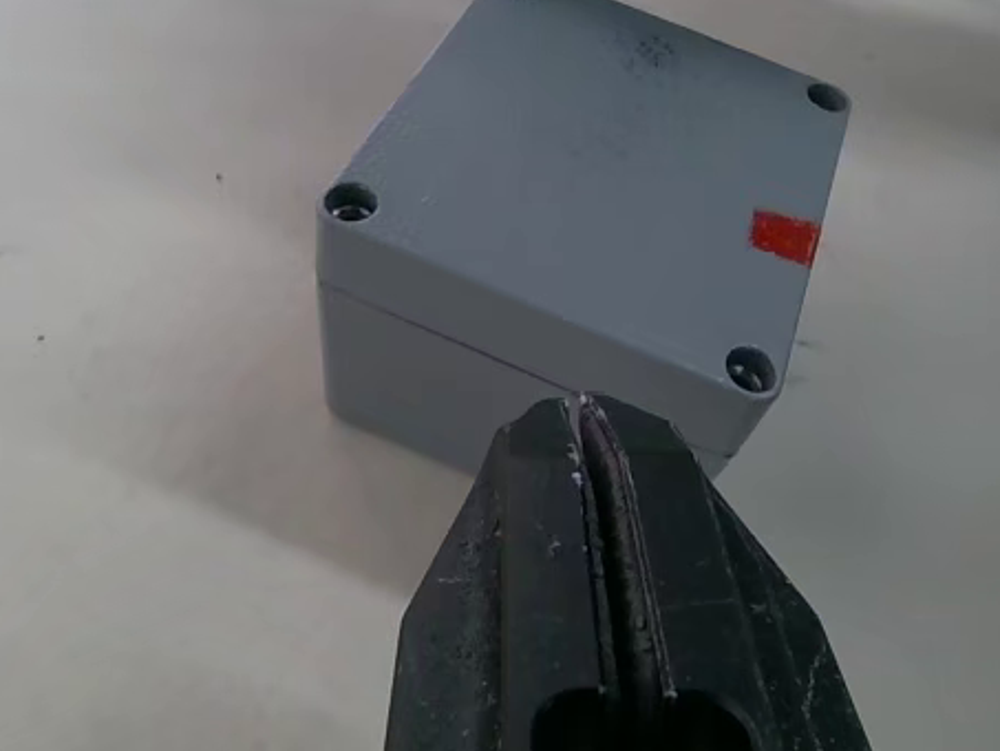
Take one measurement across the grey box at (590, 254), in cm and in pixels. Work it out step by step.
Real span ≈ 7.0 cm
Opposite edges: (351, 162), (792, 332)
Span in the image = √((792 - 351)² + (332 - 162)²) = 473 px
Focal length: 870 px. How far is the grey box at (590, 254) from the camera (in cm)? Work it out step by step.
Distance from the camera = focal length × real span / span in the image = 870 × 7.0 / 473 = 12.9 cm
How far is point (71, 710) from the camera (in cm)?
13.6
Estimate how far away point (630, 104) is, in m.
0.150
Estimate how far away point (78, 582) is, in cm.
14.7
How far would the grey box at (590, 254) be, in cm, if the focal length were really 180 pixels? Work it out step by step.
Distance from the camera = focal length × real span / span in the image = 180 × 7.0 / 473 = 2.7 cm
